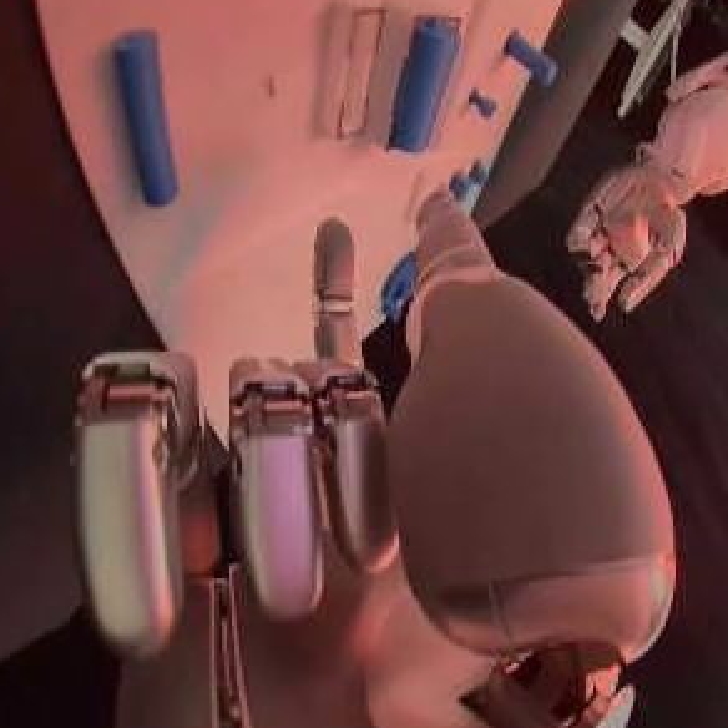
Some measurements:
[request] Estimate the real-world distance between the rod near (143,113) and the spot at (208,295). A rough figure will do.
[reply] about 10 centimeters
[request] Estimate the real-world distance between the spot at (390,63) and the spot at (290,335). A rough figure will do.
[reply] about 18 centimeters
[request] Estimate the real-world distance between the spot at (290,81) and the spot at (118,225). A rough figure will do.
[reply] about 9 centimeters
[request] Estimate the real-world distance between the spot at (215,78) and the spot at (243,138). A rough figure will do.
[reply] about 3 centimeters
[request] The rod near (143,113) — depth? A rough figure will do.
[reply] about 8 centimeters
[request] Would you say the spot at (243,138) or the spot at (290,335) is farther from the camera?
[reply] the spot at (290,335)
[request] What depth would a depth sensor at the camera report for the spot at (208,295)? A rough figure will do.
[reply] about 18 centimeters
